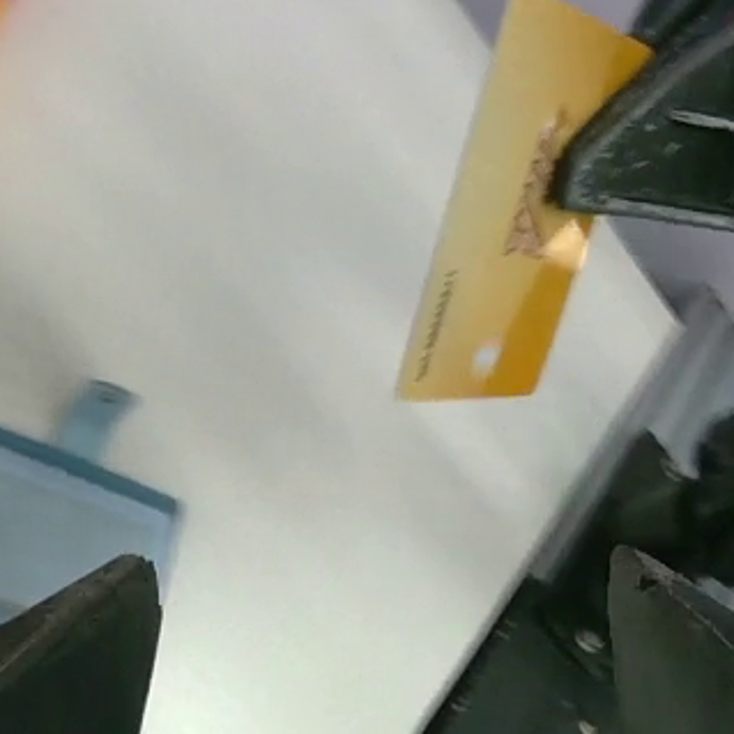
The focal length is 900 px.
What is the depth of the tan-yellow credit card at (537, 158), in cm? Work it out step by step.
Real span ≈ 8.3 cm
Edge pixels: (459, 397), (584, 15)
Span in the image = sqrt((584 - 459)^2 + (397 - 15)^2) = 402 px
Distance = focal length * real span / span in the image = 900 * 8.3 / 402 = 18.6 cm
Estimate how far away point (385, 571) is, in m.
0.469
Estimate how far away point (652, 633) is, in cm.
12.3
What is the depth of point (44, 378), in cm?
38.6
